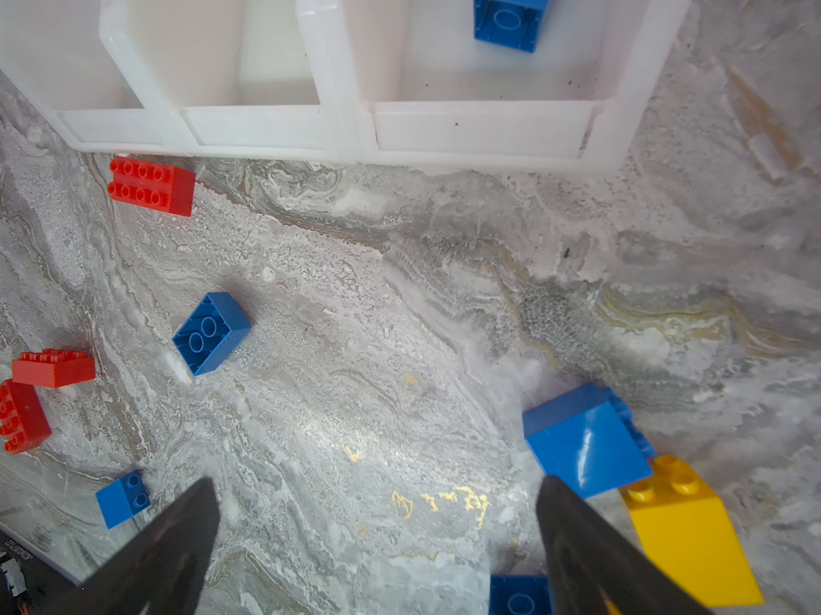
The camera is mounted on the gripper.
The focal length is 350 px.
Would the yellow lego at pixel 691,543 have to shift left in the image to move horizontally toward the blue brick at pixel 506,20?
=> yes
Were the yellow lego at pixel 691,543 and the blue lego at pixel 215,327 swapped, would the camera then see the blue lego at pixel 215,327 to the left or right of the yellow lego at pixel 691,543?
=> right
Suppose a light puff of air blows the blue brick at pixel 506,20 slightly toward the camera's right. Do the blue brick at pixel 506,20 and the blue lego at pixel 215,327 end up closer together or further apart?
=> further apart
